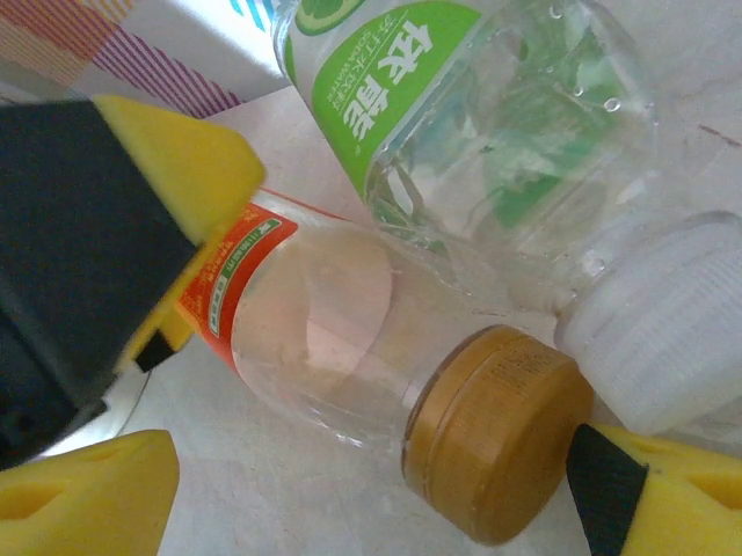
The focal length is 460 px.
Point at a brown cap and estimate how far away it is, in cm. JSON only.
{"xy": [503, 405], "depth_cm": 8.2}
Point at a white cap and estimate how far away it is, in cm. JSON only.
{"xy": [653, 336], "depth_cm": 6.2}
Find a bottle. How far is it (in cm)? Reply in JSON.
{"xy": [333, 323], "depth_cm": 11.2}
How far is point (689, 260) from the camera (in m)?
0.060
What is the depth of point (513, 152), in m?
0.082
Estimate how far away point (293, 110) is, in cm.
24.5
